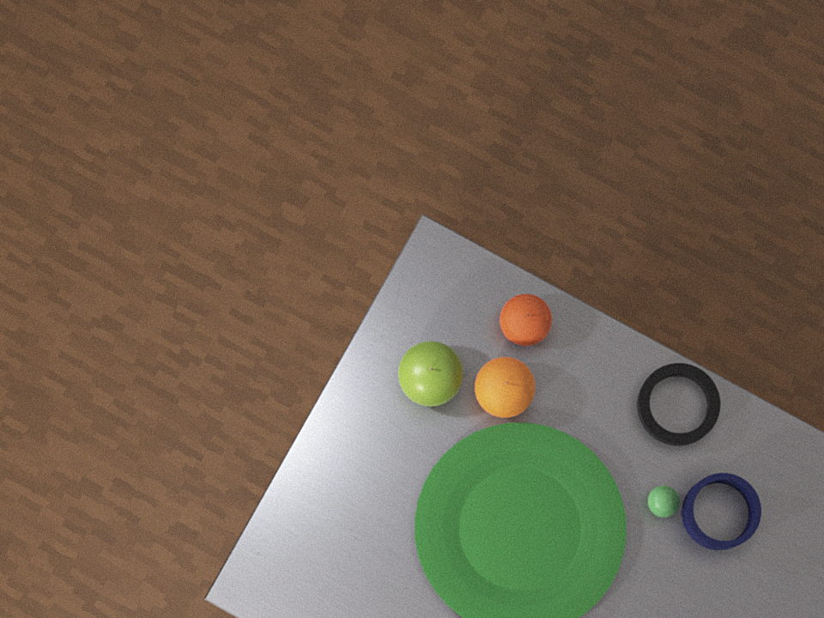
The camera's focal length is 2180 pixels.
1. Estimate the real-world distance between the ball near x=663, y=501 and the point at x=433, y=324.
0.37 m
2. Estimate the real-world distance between the point at x=401, y=385 and the plate near x=520, y=524.
0.23 m
3. Estimate the real-world distance between the point at x=507, y=410 and the point at x=681, y=348.
0.88 m
4. Estimate the real-world distance between the point at x=716, y=363 and the point at x=470, y=582.
0.95 m
5. What's the camera depth reading for the plate near x=520, y=524?
2.74 m
6. Where along the depth axis is the ball near x=663, y=501, counting from the camera?
2.71 m
7. is the camera less than 7 m away from the point at x=470, y=582
Yep
